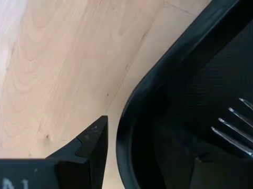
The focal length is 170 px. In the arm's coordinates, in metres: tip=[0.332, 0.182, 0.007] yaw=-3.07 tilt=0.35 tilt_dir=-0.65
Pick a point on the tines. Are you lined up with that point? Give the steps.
Tines: at (247, 135)
Spot straight below the gripper: (130, 125)
Error right in the picture ≈ 0.067 m
Error up in the picture ≈ -0.003 m
Picture right, in the arm's axes = (cos(yaw), sin(yaw)) = (cos(-3.07), sin(-3.07)) = (-0.997, -0.072)
Picture up, in the arm's axes = (-sin(yaw), cos(yaw)) = (0.072, -0.997)
Move = error right * picture right + error up * picture up = 0.067 * (-0.997, -0.072) + (-0.003) * (0.072, -0.997) = (-0.067, -0.002) m
Goal = tip + move = (0.332, 0.182) + (-0.067, -0.002) = (0.265, 0.180) m
Length of the move = sqrt((-0.067)^2 + (-0.002)^2) = 0.067 m
Lined up (within 0.02 m)? 0.067 >= 0.02, so no
